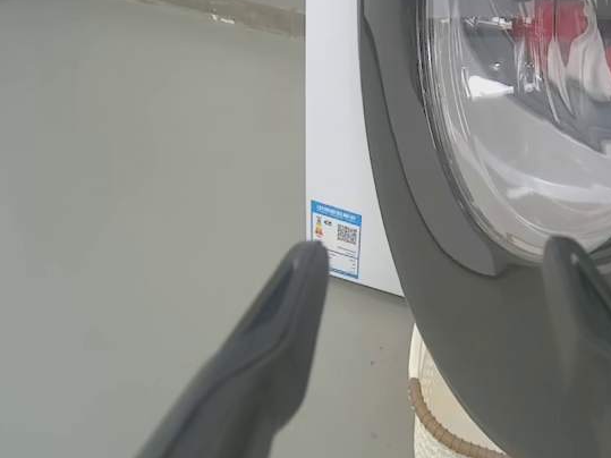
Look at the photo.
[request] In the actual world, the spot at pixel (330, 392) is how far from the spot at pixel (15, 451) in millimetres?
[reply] 297 mm
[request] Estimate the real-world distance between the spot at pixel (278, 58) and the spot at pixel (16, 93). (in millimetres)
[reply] 484 mm
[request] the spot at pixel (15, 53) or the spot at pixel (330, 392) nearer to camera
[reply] the spot at pixel (330, 392)
